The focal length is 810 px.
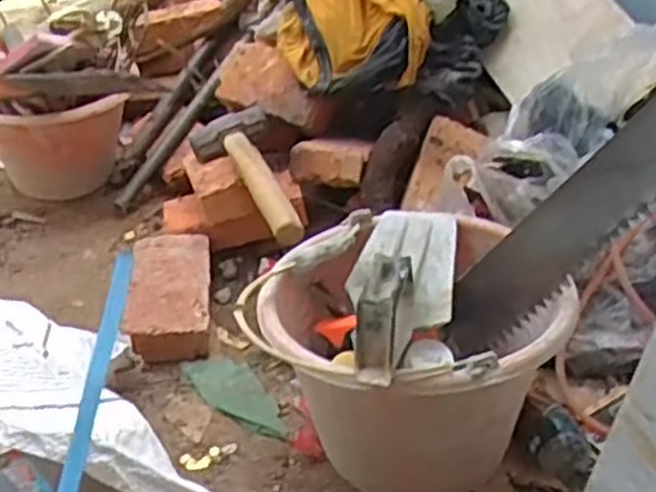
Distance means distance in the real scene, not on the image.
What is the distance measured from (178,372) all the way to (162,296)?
0.309 ft

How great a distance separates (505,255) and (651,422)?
206mm

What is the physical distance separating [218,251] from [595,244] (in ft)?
1.738

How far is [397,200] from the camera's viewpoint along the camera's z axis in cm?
107.5

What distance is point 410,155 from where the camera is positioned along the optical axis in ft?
3.554

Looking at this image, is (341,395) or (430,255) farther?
(430,255)

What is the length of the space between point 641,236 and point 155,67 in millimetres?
754

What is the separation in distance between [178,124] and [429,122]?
1.250ft

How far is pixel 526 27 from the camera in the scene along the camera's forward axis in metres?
1.156

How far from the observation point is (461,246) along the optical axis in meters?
0.833

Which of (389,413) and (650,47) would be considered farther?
(650,47)

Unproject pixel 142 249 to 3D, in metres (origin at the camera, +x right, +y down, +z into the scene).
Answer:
(-0.235, 0.005, 1.008)

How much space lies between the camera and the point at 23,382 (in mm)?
504

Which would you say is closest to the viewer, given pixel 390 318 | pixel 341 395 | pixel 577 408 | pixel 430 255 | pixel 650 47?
pixel 390 318

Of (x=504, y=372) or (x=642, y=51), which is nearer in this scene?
(x=504, y=372)

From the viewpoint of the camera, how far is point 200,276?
38.26 inches

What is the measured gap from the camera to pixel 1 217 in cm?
113.0

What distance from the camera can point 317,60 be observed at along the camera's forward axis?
1.117 metres

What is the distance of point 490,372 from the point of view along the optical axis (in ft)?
2.084

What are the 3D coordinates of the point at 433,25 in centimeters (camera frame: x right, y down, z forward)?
(14.0, -29.5, 110.7)

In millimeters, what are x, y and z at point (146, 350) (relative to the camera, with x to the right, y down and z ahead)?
(-205, 118, 898)

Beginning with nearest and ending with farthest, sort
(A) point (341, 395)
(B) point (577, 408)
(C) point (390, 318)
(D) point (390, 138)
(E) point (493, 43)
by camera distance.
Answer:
1. (C) point (390, 318)
2. (A) point (341, 395)
3. (B) point (577, 408)
4. (D) point (390, 138)
5. (E) point (493, 43)

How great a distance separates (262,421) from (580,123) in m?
0.514
